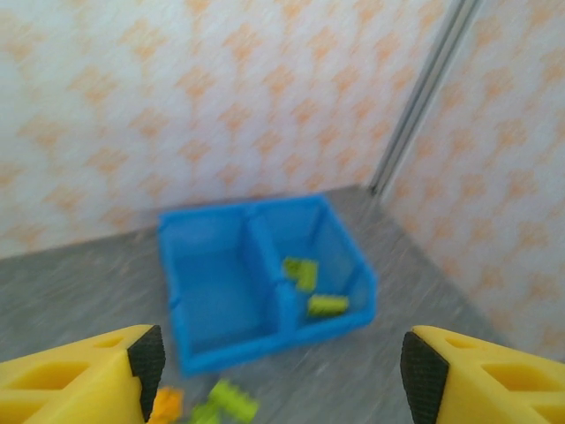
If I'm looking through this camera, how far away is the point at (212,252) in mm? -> 654 mm
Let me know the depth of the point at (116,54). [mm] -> 457 mm
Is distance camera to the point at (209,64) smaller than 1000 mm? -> Yes
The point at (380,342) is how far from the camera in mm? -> 588 mm
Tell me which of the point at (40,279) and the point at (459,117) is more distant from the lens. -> The point at (459,117)
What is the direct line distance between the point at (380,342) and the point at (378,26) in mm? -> 543 mm
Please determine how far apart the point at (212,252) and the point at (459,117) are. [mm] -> 558 mm
